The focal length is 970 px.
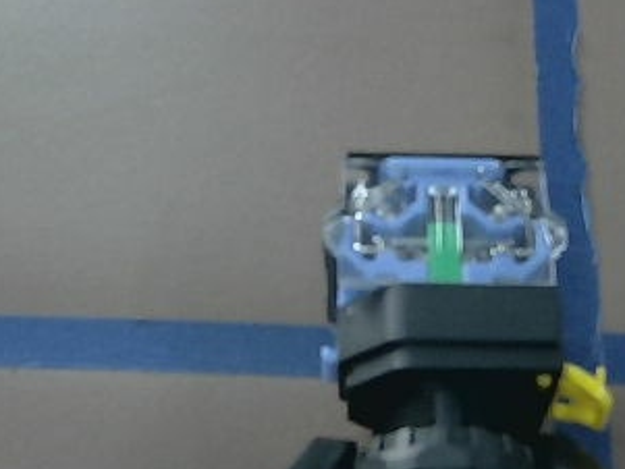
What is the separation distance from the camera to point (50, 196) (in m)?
0.192

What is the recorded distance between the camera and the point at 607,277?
0.182 meters

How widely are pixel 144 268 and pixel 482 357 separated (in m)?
0.076

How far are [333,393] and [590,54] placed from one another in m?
0.093

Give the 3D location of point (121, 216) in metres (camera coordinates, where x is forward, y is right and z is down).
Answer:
(0.190, -0.037, -0.003)

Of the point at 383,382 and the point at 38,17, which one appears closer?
the point at 383,382

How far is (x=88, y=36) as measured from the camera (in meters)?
0.209

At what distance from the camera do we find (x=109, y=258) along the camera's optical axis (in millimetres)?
186

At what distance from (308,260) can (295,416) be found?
0.030 m

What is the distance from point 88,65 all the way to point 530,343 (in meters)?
0.117

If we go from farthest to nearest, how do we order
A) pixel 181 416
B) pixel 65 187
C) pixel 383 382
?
pixel 65 187 → pixel 181 416 → pixel 383 382

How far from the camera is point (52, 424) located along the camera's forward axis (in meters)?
0.171

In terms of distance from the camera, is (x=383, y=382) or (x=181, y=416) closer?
(x=383, y=382)

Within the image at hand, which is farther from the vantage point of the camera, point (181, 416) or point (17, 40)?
point (17, 40)

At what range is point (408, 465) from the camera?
0.127m

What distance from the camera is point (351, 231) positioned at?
151 mm

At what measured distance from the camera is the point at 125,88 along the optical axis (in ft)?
0.667

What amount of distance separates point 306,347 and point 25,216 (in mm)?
60

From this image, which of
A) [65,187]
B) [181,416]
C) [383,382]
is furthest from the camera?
[65,187]

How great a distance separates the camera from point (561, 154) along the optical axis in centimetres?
19.4

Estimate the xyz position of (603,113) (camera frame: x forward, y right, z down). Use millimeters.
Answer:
(198, 60, -25)

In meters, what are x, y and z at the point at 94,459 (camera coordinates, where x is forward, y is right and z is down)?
(0.168, -0.037, 0.039)
